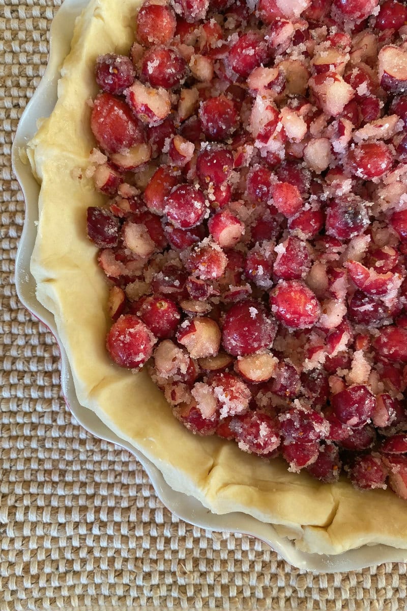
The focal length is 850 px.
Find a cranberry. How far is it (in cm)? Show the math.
Pixel: (115, 124)
Opposite edges: (97, 97), (129, 147)
Apparent size = √((129 - 97)² + (147 - 97)²) = 59 px
Actual size ≈ 2.1 cm
Distance = focal length × actual size / apparent size = 850 × 2.1 / 59 = 30.3 cm
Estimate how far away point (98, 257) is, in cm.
30.3
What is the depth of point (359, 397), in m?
0.291
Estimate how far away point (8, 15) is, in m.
0.363
